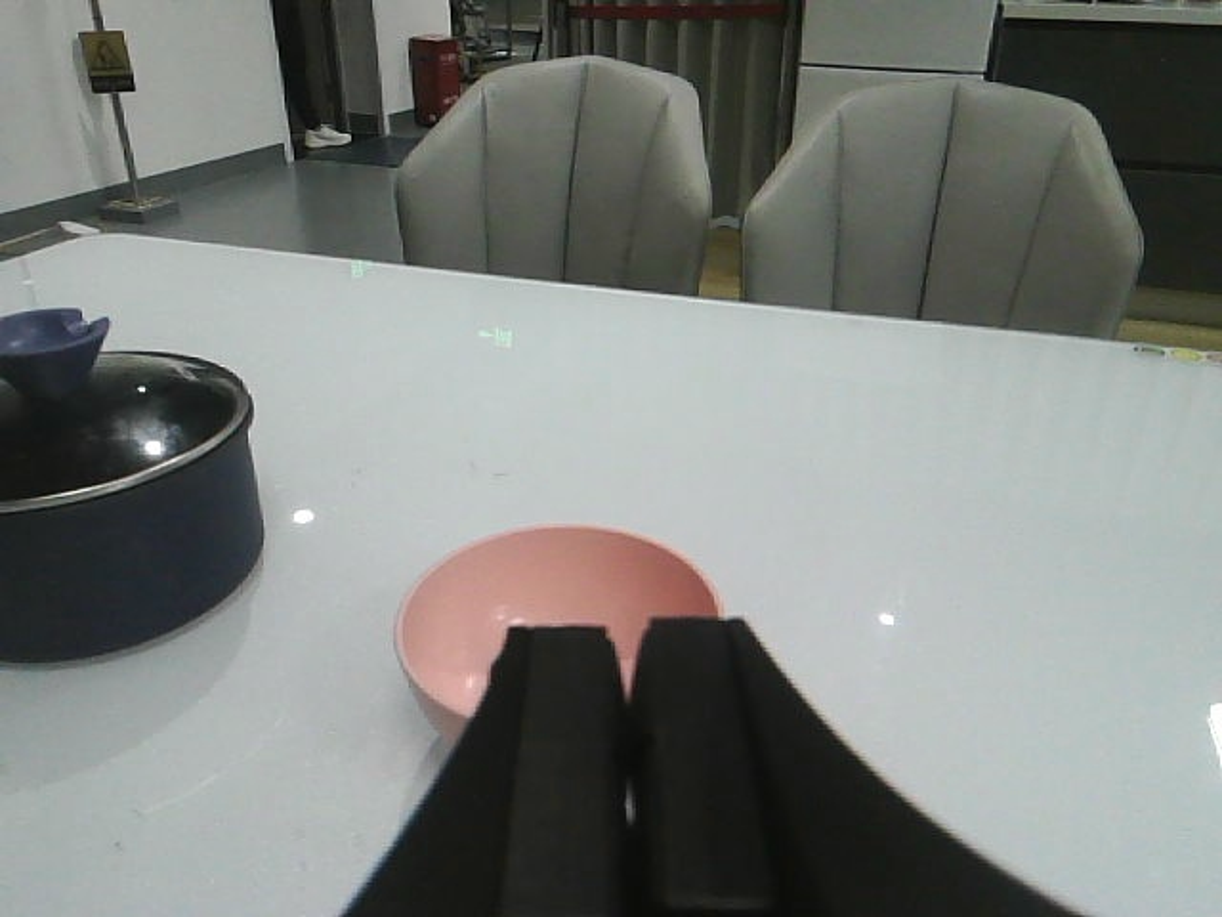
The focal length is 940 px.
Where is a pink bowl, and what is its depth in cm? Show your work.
Position in the image: (548, 574)
Edges: (402, 659), (696, 570)
Apparent span = sqrt((696 - 402)^2 + (659 - 570)^2) = 307 px
Physical span ≈ 13.5 cm
Distance = focal length * physical span / apparent span = 940 * 13.5 / 307 = 41.3 cm
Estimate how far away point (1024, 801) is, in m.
0.379
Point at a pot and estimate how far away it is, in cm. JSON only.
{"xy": [128, 491], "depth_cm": 41.7}
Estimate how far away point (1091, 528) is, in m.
0.566
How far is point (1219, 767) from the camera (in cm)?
39.7
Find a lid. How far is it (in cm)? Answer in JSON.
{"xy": [86, 438], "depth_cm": 44.1}
